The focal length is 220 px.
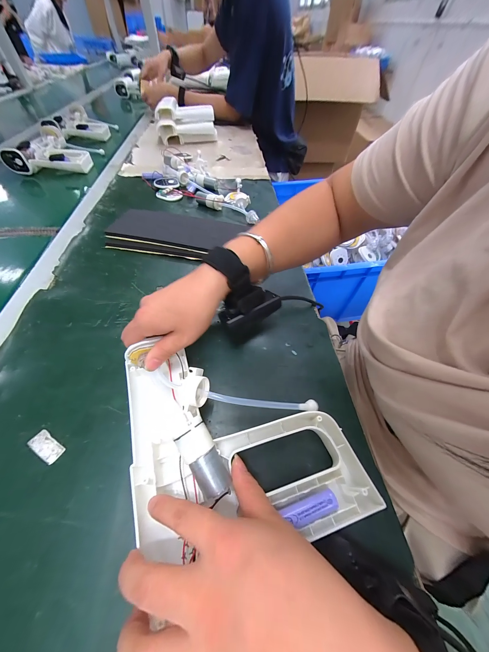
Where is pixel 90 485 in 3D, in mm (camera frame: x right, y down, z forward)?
(-137, 142, 193)

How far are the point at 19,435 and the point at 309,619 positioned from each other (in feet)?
0.91

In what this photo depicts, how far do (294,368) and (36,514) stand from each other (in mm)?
274

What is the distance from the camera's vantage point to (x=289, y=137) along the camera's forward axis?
3.194 ft

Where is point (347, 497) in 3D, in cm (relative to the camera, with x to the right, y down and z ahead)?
(8.9, 14.8, 18.7)

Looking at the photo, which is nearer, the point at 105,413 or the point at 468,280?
the point at 468,280

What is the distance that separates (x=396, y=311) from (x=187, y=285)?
0.597 ft

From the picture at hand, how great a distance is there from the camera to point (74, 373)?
0.25 meters

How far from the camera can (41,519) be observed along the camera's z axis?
0.18 meters

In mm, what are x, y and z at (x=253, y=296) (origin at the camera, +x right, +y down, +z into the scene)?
(9, -31, 229)

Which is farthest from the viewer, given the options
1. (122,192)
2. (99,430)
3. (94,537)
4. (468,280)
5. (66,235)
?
(122,192)

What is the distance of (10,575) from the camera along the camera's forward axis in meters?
0.16

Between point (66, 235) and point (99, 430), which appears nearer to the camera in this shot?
point (99, 430)

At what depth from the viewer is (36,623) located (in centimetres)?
15.0

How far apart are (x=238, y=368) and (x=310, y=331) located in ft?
0.36

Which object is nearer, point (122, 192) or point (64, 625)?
point (64, 625)

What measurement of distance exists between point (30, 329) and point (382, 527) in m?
0.43

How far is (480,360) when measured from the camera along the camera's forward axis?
0.14m

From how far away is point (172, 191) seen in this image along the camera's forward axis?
0.51 m

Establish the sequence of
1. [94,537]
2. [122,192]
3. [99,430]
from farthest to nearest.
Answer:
[122,192], [99,430], [94,537]

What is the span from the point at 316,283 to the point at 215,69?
4.765 feet

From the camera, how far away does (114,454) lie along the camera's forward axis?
0.684ft

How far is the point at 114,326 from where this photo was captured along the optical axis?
0.934 feet
